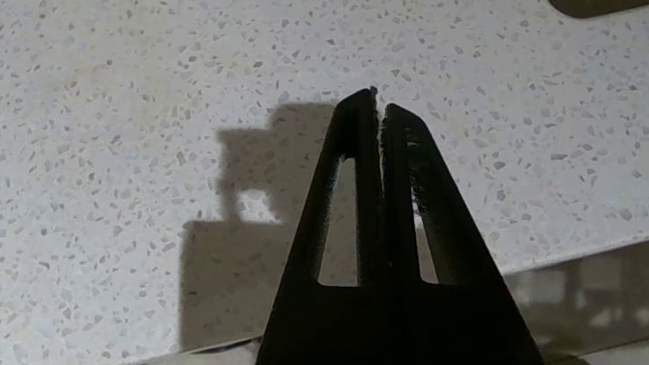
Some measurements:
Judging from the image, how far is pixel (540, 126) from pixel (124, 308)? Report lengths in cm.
19.6 cm
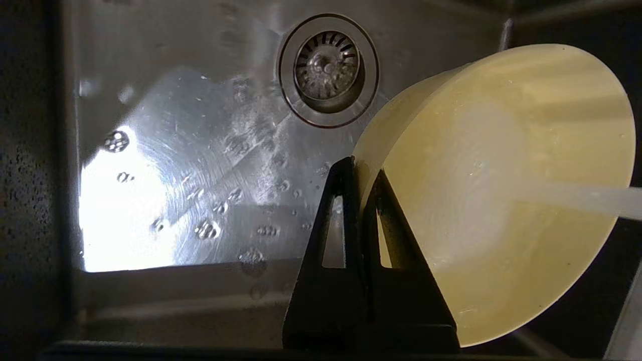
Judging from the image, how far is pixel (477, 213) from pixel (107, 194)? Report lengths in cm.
30.0 cm
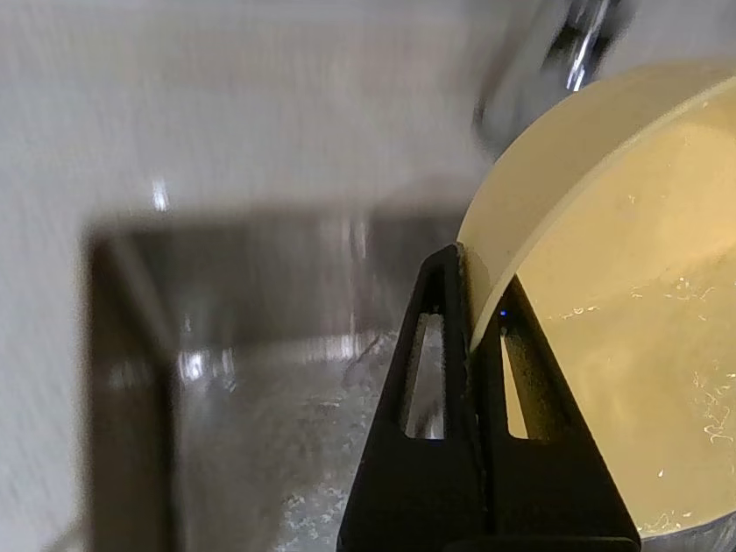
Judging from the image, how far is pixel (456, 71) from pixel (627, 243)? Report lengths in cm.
28.0 cm
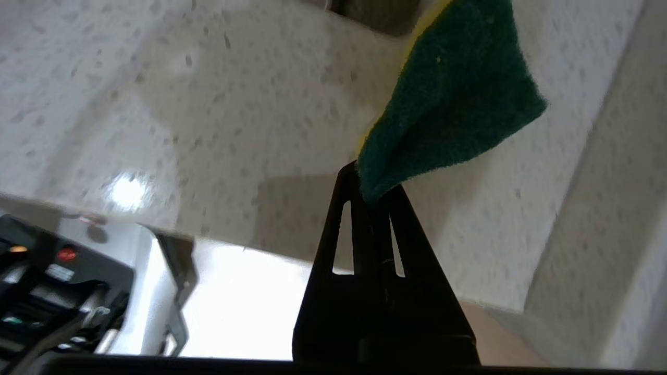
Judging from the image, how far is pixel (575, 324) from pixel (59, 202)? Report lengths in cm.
21.6 cm
